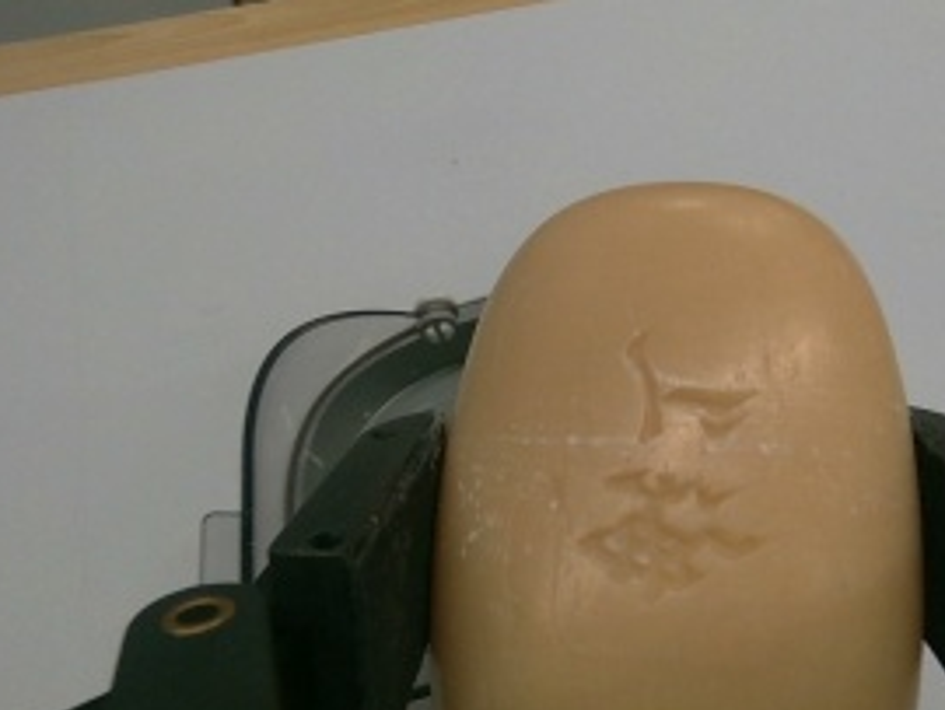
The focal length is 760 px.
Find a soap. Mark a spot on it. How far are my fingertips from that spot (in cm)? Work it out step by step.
Where the fingertips would meet: pixel (653, 463), depth ≈ 11.2 cm
Soap: pixel (673, 610), depth ≈ 7.4 cm
Forward = object depth − fingertip depth = 7.4 − 11.2 = -3.8 cm
Right of the fingertips ≈ -0.2 cm
Down from the fingertips ≈ 1.2 cm
Total distance = √(forward² + right² + down²) = √((-3.8)² + (-0.2)² + 1.2²) = 4.0 cm
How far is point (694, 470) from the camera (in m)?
0.08
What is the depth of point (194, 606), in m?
0.07
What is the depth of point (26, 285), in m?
0.24
